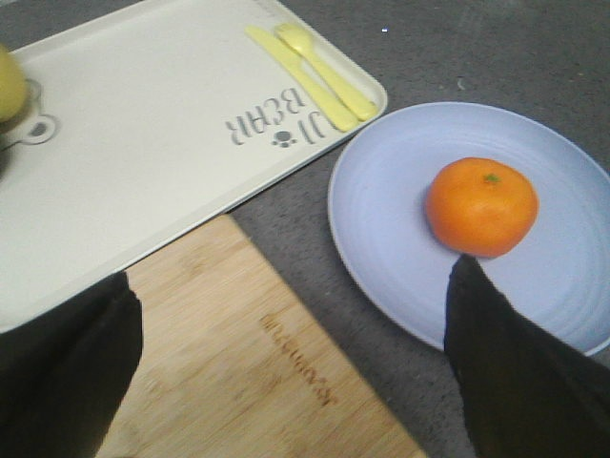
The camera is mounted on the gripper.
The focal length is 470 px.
(1) How much farther from the camera is the point at (376, 257) than the point at (179, 410)?
Solution: 0.067 m
(2) Which one is more distant from the lens: the point at (42, 253) or the point at (360, 382)?
Solution: the point at (42, 253)
(3) how far the point at (352, 438) from the point at (413, 269)
Solution: 0.125 m
(4) Of the point at (413, 269) and the point at (352, 438), which lies nearer to the camera?
Solution: the point at (352, 438)
